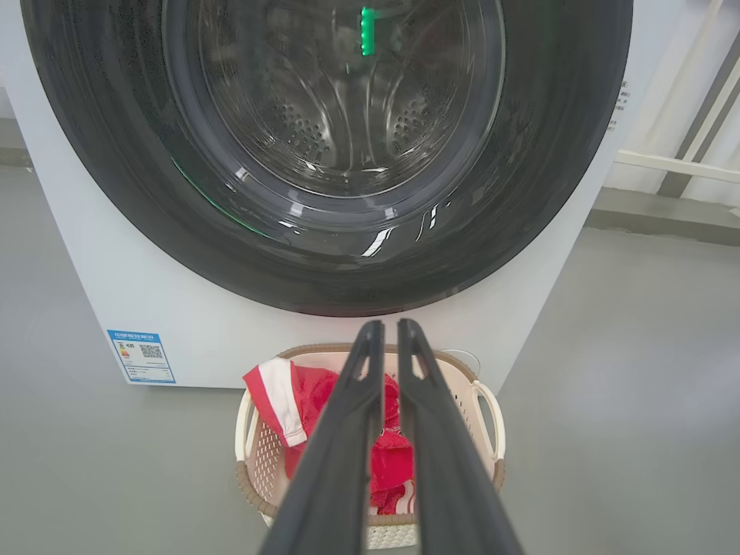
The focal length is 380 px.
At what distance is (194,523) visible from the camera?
1.565 feet

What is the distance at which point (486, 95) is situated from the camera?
0.375m

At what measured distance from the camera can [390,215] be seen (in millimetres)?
452

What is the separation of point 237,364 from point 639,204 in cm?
162.8

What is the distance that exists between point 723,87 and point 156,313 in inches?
75.37

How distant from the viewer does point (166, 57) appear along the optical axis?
0.360 metres

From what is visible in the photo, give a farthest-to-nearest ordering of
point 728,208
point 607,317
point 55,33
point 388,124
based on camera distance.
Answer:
1. point 728,208
2. point 607,317
3. point 388,124
4. point 55,33

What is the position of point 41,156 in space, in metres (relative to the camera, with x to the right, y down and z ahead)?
(-0.338, -0.125, 0.398)

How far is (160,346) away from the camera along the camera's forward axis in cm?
55.5

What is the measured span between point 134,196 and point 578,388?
2.616ft

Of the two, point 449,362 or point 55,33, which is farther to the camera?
point 449,362

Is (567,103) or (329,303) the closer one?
(567,103)

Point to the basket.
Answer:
[486,401]

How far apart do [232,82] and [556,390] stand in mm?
735

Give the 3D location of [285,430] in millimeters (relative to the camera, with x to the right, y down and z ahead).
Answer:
(-98, 181, 438)

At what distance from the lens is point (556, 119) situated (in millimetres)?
337

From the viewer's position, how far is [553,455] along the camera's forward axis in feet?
1.946

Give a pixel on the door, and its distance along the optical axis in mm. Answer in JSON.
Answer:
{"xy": [553, 170], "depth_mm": 361}

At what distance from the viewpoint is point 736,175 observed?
1442 mm
